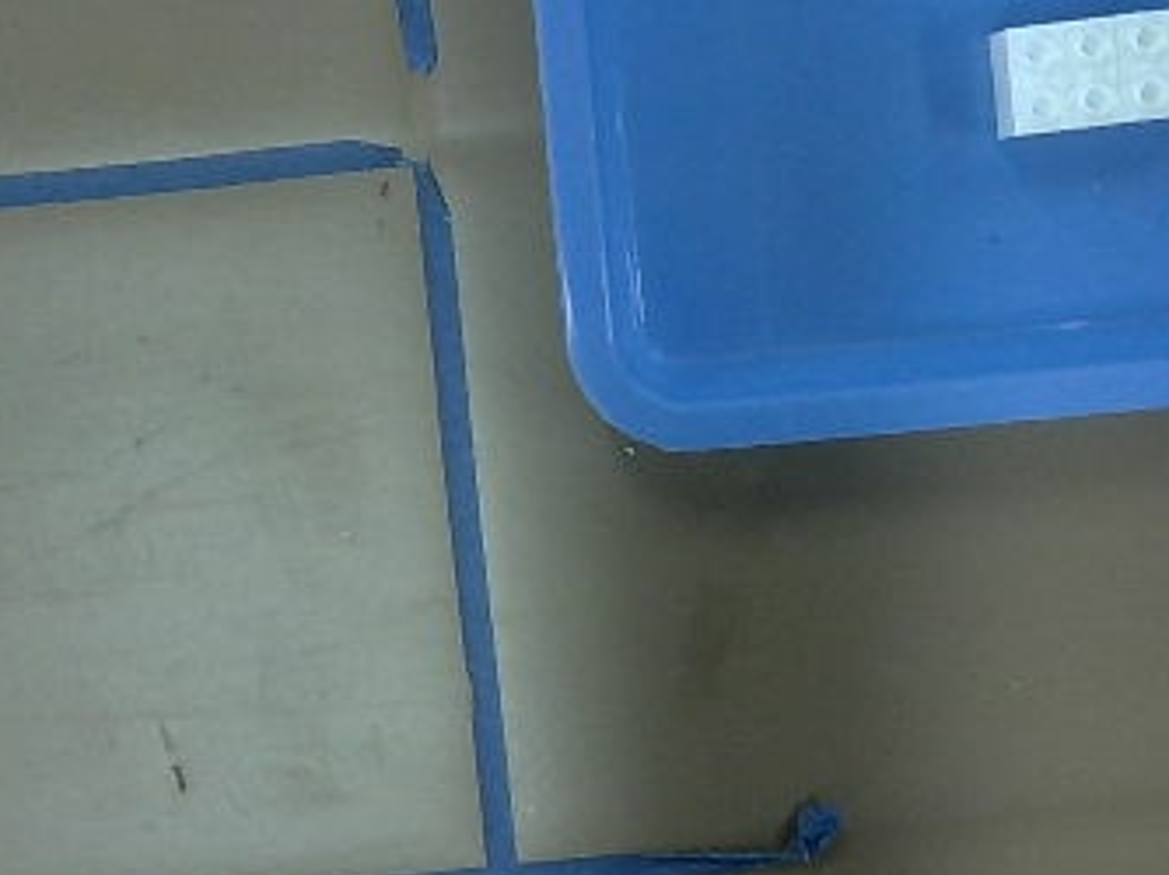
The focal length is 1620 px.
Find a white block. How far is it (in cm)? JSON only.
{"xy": [1114, 68], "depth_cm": 48.6}
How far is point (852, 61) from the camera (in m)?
0.505
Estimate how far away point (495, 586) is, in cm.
52.4
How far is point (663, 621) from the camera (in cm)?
52.5
